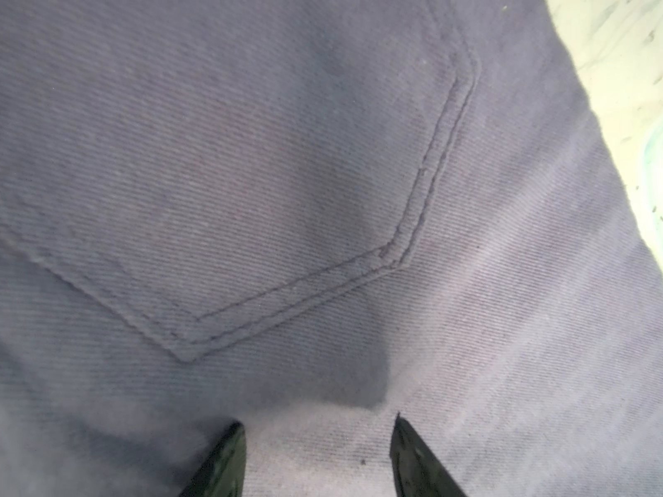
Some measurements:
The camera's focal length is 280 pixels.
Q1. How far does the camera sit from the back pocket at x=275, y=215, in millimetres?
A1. Around 83 mm.

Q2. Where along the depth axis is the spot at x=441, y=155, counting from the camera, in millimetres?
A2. Around 97 mm.

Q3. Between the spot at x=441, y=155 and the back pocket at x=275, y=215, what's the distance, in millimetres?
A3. Around 59 mm.

